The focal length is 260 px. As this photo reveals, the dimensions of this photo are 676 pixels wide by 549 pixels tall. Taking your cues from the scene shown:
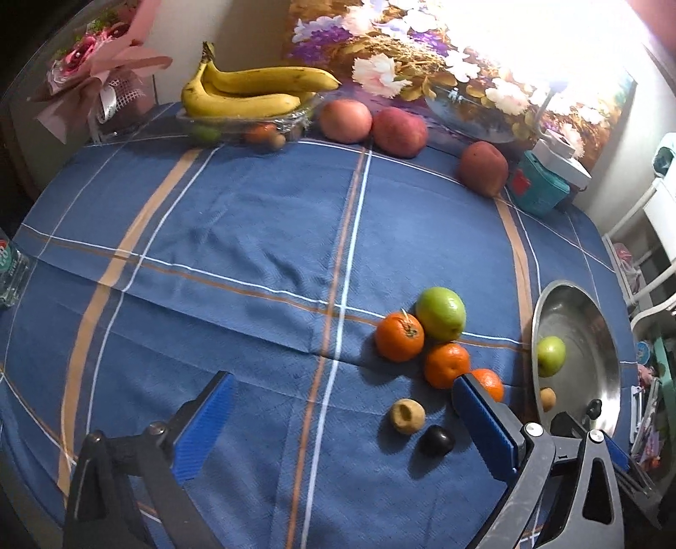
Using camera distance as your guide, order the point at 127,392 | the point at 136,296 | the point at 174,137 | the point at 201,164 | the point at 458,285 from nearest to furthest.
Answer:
the point at 127,392 < the point at 136,296 < the point at 458,285 < the point at 201,164 < the point at 174,137

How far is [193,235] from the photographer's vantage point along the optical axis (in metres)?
0.212

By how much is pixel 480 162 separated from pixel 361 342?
28.2 cm

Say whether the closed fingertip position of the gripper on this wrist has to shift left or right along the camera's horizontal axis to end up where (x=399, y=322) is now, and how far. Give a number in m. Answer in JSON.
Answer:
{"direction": "right", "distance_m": 0.040}

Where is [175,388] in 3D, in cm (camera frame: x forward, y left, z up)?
(15.4, 12.3, -6.8)

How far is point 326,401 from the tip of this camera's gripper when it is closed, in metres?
0.057

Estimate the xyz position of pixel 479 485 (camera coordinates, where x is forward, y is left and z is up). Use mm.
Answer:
(151, -115, -157)

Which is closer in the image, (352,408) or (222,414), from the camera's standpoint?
(222,414)

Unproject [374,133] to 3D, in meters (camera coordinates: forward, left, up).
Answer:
(0.302, -0.045, 0.223)

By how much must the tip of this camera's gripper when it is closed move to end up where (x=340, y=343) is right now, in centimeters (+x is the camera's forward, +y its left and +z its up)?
(6.1, 0.1, 0.0)

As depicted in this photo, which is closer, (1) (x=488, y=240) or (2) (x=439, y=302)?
(2) (x=439, y=302)

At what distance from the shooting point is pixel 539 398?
0.527 ft

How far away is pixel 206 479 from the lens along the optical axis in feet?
0.425

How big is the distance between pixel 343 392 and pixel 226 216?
0.192 metres

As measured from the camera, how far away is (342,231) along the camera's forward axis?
23.9 centimetres

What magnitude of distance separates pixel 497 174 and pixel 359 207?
20.4 cm

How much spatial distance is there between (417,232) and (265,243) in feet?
0.489

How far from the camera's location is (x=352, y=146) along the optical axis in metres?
0.307

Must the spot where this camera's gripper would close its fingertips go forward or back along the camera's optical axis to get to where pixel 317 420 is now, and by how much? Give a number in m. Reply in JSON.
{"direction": "forward", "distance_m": 0.034}

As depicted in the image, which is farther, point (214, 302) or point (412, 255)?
point (412, 255)

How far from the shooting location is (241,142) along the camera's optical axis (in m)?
0.280

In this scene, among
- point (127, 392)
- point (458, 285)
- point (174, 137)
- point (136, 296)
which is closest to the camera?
point (127, 392)

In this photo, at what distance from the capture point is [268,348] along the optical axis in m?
0.181

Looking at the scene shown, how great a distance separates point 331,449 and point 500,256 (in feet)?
0.868

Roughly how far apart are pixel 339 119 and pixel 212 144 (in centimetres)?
17.2

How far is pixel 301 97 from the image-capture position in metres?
0.258

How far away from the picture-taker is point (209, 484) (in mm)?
128
